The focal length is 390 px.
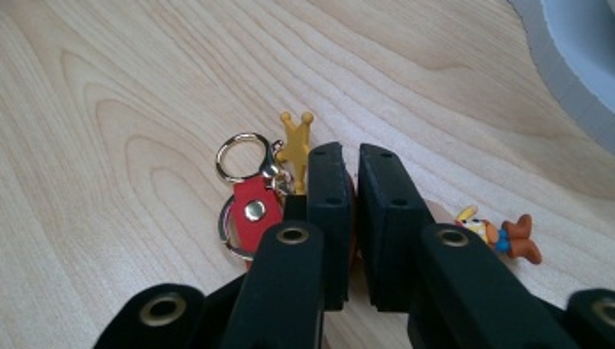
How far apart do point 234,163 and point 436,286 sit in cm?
10.7

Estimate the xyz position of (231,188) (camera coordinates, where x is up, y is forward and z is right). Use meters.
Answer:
(-0.005, 0.150, -0.029)

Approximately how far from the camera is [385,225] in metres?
0.08

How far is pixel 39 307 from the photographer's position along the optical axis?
13.7cm

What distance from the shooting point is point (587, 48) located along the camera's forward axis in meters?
0.15

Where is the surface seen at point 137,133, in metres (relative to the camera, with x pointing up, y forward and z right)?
(0.018, 0.168, -0.074)

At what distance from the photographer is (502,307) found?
54 millimetres

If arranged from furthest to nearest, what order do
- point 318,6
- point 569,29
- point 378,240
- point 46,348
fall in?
point 318,6 → point 569,29 → point 46,348 → point 378,240

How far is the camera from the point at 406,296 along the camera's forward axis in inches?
3.19

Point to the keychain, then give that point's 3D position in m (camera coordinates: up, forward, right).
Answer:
(254, 208), at (-0.012, 0.138, -0.019)

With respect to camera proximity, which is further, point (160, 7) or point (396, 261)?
point (160, 7)

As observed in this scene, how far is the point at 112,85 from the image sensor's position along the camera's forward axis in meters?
0.18

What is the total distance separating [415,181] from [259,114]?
0.232ft

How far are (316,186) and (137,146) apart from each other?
0.11m

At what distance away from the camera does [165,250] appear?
0.14 metres

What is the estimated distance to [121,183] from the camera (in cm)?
15.7

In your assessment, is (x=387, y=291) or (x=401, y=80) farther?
(x=401, y=80)

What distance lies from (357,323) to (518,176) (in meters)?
0.08
